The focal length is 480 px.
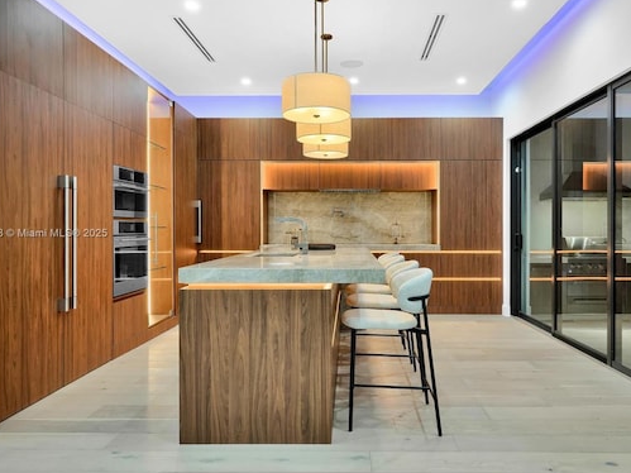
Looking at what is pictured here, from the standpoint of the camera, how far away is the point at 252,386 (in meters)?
2.57

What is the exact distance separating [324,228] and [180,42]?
3338mm

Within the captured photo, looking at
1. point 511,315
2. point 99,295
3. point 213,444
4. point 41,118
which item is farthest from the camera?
point 511,315

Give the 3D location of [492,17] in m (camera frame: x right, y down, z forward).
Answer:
(1.66, -2.06, 4.35)

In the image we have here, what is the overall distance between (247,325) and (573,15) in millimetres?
4201

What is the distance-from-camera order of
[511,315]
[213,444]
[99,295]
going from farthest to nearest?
[511,315] → [99,295] → [213,444]

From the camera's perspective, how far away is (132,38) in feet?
16.7

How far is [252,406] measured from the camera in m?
2.59

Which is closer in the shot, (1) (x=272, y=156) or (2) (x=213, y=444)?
(2) (x=213, y=444)

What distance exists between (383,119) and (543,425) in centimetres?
479

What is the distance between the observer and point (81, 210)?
3873 mm

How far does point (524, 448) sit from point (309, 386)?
119 cm

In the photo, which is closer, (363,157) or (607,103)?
(607,103)

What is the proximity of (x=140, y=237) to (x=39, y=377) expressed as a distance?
1.81m

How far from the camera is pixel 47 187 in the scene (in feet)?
11.4

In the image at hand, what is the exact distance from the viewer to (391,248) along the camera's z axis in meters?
6.43

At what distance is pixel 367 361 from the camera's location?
13.7ft

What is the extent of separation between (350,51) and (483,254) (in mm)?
3261

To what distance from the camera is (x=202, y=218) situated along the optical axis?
6793 mm

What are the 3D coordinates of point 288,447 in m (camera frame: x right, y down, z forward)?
(-0.14, 1.11, 2.54)

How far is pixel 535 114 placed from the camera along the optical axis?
5.30 metres

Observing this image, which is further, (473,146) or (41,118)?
(473,146)

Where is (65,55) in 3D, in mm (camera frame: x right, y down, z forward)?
(-1850, -1348, 3681)
